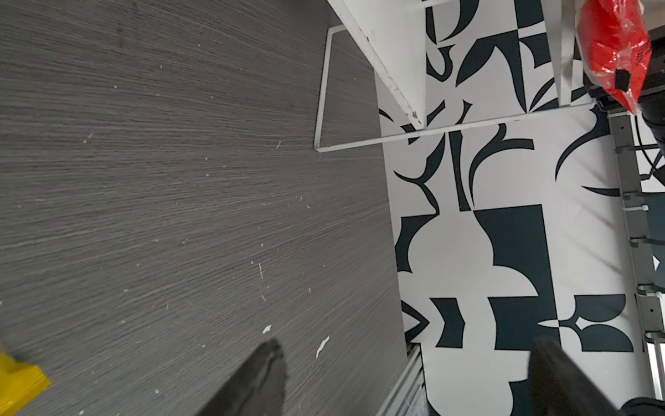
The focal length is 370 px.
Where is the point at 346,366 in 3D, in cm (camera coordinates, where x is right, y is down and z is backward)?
(2.7, 20.6, -56.6)

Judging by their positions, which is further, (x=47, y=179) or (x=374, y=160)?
(x=374, y=160)

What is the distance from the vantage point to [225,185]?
39.2cm

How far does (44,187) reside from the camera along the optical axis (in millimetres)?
270

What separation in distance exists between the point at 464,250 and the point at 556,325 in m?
0.21

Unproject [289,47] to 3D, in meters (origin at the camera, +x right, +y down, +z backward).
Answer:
(-0.055, -0.203, -0.494)

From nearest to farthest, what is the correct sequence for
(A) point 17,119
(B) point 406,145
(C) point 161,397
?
(A) point 17,119, (C) point 161,397, (B) point 406,145

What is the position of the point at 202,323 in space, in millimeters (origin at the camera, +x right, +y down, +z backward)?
(-106, 89, -366)

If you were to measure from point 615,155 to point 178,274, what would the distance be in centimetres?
69.2

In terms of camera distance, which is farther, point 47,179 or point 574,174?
point 574,174

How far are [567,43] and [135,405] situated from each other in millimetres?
426

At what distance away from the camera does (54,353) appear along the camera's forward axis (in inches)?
10.87

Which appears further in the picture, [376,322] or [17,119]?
[376,322]

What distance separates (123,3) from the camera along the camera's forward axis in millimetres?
311

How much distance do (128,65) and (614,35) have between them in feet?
1.16

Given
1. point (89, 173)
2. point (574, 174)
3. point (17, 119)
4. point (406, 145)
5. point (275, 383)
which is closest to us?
point (275, 383)

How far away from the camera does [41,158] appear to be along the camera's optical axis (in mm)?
269

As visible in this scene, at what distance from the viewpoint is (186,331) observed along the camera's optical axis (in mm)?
353

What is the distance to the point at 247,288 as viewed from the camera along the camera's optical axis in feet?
1.35

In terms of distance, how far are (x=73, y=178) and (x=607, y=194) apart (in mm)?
742

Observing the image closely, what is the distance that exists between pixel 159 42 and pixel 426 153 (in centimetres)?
55.5

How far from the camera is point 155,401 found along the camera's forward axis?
0.33 metres

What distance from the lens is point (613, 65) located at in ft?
0.69
